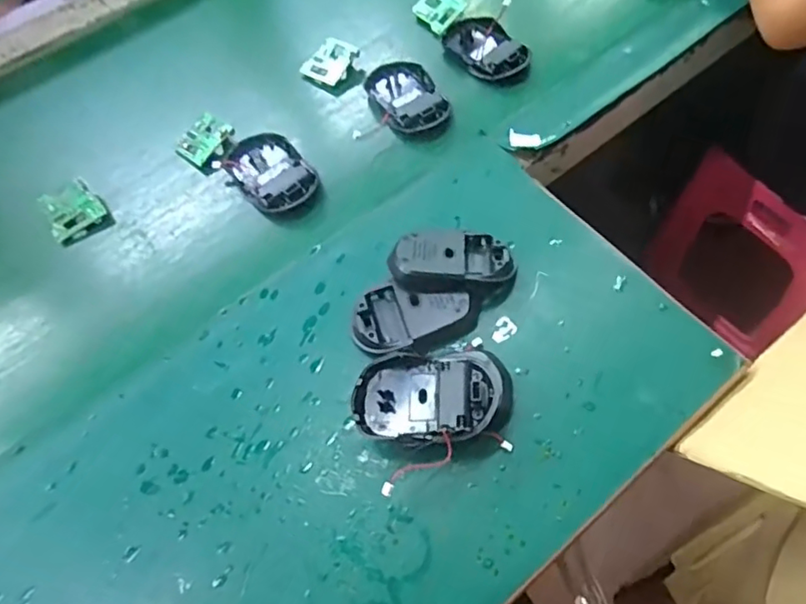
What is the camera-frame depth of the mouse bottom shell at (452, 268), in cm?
46.5
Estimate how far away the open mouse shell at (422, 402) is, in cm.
41.3
